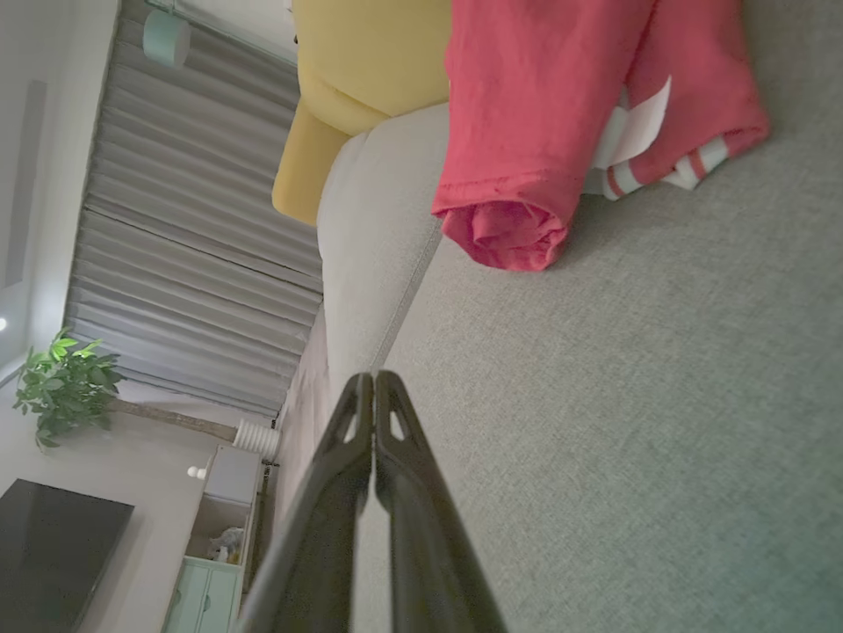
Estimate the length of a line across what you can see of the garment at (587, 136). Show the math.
True size ≈ 13.4 cm
Endpoints: (450, 136), (766, 136)
Size in pixels = 766 − 450 = 316 px
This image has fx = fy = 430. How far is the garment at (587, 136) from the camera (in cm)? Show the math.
Distance from the camera = focal length × true size ÷ size in pixels = 430 × 13.4 ÷ 316 = 18.2 cm
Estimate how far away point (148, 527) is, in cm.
270.1
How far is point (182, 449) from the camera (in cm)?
337.1
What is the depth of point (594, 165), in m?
0.178
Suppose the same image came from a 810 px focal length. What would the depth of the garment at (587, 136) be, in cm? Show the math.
Distance from the camera = focal length × true size ÷ size in pixels = 810 × 13.4 ÷ 316 = 34.3 cm
